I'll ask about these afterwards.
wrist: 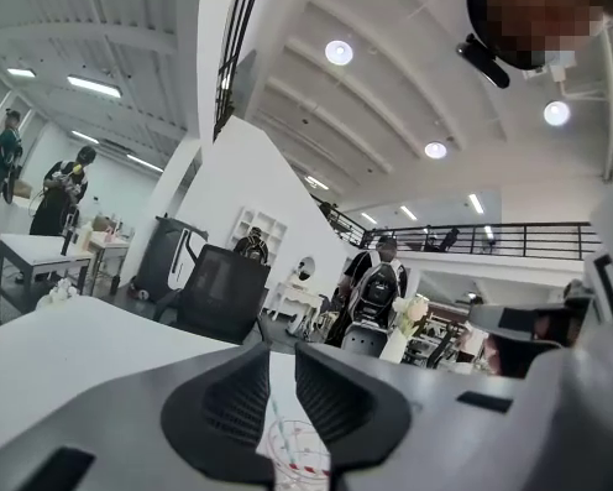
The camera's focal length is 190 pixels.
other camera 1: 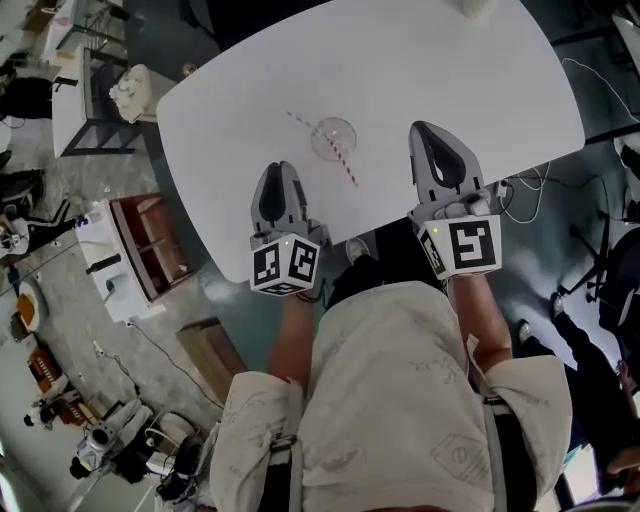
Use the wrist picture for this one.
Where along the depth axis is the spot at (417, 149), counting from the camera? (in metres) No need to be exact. 6.1 m.
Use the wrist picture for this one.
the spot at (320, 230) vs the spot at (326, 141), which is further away The spot at (326, 141).
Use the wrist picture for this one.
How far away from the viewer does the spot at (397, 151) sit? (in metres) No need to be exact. 6.8 m.
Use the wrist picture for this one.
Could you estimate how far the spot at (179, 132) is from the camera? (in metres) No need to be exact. 2.8 m.
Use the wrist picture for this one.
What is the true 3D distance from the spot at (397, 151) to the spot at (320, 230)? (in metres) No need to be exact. 5.1 m.
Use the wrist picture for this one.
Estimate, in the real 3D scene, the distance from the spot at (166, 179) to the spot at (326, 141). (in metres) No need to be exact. 6.8 m.
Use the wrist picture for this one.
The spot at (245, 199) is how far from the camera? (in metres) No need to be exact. 3.8 m.
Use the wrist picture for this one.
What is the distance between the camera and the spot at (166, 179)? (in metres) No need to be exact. 2.3 m.
